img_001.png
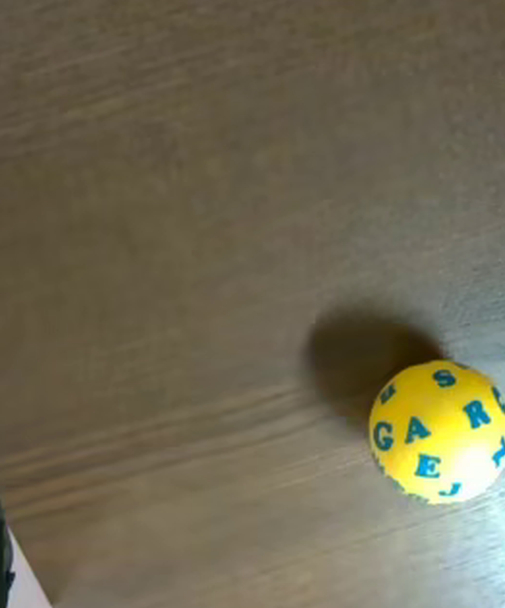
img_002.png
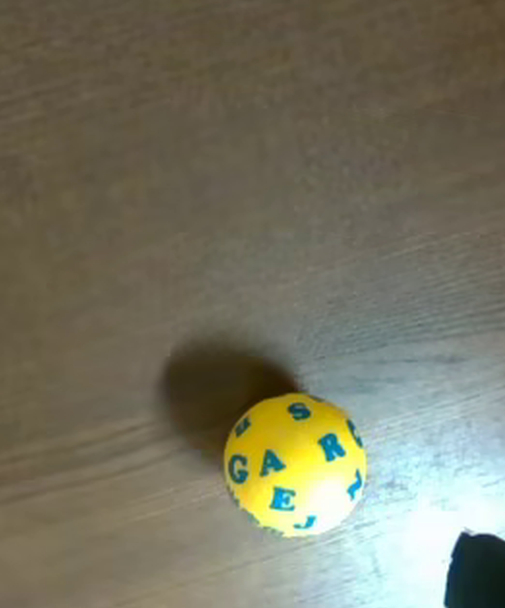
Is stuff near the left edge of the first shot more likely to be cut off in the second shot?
yes
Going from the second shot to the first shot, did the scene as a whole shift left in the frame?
no
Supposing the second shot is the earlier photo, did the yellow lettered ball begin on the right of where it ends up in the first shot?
no
